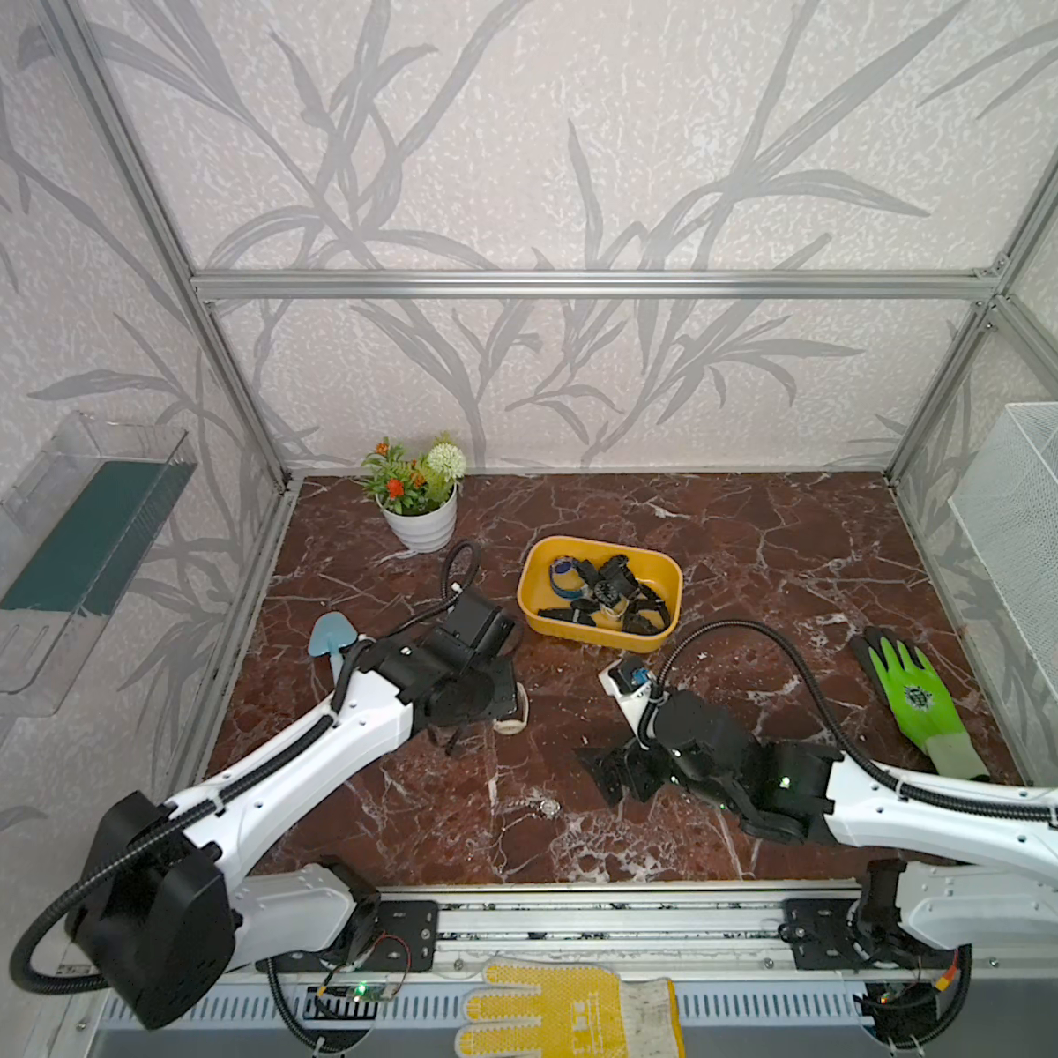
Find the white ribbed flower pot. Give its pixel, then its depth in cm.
(430, 530), 106.4 cm
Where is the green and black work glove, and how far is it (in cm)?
(917, 696), 92.3 cm
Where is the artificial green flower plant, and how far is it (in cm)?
(406, 485), 100.4 cm
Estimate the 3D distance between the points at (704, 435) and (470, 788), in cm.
74.1
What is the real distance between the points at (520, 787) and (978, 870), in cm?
51.5
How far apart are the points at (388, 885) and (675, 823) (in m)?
0.366
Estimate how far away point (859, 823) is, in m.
0.526
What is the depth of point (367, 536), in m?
1.137
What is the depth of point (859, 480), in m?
1.230
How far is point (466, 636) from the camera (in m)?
0.632
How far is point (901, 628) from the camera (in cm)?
102.2
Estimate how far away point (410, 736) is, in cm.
56.4
